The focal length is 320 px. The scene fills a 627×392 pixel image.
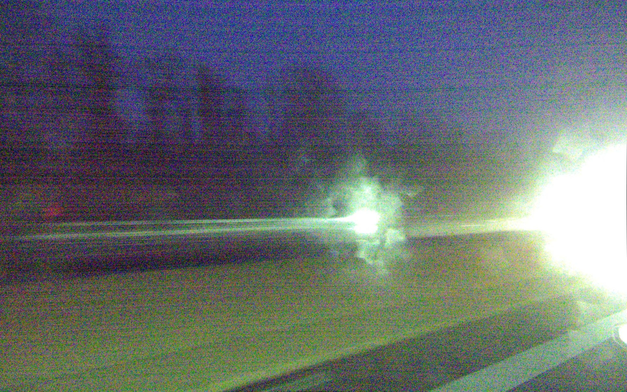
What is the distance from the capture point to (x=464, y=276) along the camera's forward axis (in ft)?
14.3

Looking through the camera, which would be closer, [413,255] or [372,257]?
[372,257]

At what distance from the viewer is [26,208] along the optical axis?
28.0 metres

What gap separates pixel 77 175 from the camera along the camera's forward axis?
1490 inches

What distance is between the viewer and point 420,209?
199ft

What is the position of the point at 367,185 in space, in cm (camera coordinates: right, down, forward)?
(982, -237, 6083)

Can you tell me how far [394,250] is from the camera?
3.77 metres

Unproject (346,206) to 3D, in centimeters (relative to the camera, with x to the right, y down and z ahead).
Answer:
(484, 121, 5045)

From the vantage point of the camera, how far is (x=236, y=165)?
41.0m

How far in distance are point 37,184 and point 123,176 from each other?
24.1ft

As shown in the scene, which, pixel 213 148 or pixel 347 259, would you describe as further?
pixel 213 148

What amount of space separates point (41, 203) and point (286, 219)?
2337 centimetres

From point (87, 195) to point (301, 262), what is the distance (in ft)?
122

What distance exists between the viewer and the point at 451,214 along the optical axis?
20.0 feet

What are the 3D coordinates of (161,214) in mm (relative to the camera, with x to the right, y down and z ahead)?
(-16144, 1646, 33686)

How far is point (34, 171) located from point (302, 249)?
5259 cm

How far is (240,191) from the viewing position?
41.4 metres

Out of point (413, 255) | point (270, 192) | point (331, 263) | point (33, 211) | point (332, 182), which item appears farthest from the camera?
point (332, 182)

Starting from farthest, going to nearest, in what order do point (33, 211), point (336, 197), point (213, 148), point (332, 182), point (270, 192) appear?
point (332, 182), point (336, 197), point (270, 192), point (213, 148), point (33, 211)

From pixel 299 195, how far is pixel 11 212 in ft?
101

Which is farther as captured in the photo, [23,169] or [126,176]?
[23,169]

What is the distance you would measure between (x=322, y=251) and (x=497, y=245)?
284cm

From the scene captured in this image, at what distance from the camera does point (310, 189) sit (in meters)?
47.9
